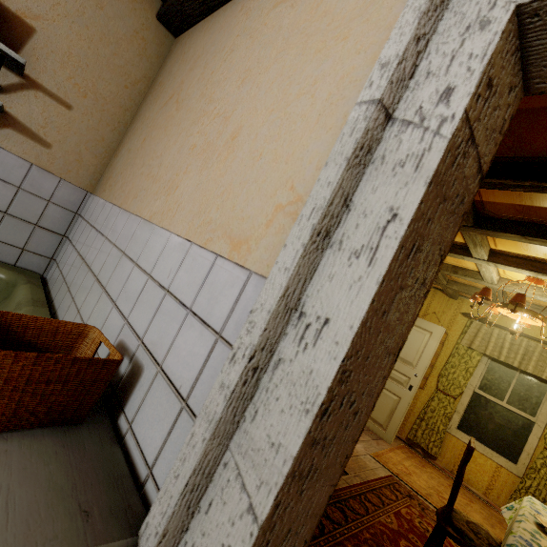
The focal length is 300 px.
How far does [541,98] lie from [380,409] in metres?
4.89

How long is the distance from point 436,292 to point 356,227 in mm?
6342

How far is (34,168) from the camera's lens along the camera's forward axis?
2.01 m

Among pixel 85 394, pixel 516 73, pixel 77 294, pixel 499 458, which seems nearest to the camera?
pixel 516 73

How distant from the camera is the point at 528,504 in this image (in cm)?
224

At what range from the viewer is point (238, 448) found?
1.99 feet

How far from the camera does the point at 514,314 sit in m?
3.67

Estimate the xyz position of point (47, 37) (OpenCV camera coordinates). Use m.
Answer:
(-1.39, -1.45, 1.87)

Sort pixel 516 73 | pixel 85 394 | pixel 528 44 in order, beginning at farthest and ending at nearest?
1. pixel 85 394
2. pixel 516 73
3. pixel 528 44

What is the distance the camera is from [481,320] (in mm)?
5323

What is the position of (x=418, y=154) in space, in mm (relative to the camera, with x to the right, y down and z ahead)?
(276, -226, 579)

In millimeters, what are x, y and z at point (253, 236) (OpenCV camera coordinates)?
(-56, -100, 827)

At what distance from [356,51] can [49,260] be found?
237 cm

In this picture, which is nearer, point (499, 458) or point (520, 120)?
point (520, 120)

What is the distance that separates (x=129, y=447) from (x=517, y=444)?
6.04 metres

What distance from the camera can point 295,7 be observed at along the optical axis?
45.8 inches

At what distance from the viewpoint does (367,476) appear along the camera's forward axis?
352cm

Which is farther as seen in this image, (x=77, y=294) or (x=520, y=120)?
(x=520, y=120)

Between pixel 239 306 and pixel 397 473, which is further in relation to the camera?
pixel 397 473

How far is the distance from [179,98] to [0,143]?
1186 millimetres

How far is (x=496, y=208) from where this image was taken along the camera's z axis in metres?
2.62

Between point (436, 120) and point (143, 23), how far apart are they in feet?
8.17

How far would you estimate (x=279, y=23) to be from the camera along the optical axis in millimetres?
1205
